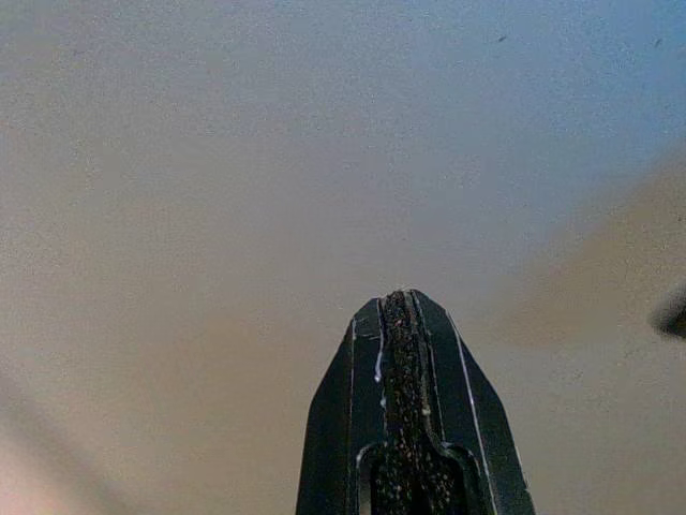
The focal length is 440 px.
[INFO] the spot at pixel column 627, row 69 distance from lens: 0.177 m.
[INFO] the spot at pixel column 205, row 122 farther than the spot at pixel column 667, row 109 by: 0.064 m.
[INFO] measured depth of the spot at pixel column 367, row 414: 0.070 m.
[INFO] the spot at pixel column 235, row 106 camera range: 0.235 m.
